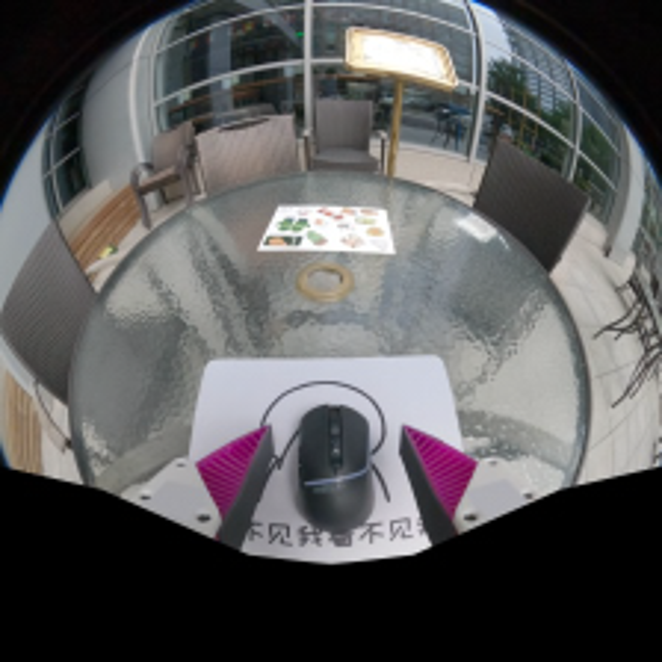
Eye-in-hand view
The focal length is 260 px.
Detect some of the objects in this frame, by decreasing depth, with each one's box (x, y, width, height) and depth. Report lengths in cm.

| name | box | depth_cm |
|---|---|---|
| gray wicker chair | [130, 121, 65, 107] | 182.9 |
| gray wicker chair | [304, 98, 83, 73] | 182.6 |
| gray wicker chair | [198, 115, 103, 80] | 97.3 |
| white sticker sheet | [257, 204, 139, 50] | 42.5 |
| white mouse pad | [189, 355, 275, 207] | 24.5 |
| black computer mouse | [298, 405, 77, 130] | 17.6 |

